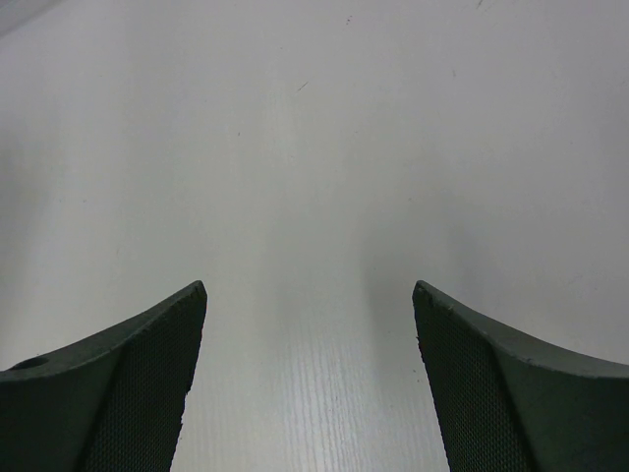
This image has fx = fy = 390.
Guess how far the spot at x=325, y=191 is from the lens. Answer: 26.3 cm.
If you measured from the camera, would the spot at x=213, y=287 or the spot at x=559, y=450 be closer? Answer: The spot at x=559, y=450.
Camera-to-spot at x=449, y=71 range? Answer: 25.3 cm.
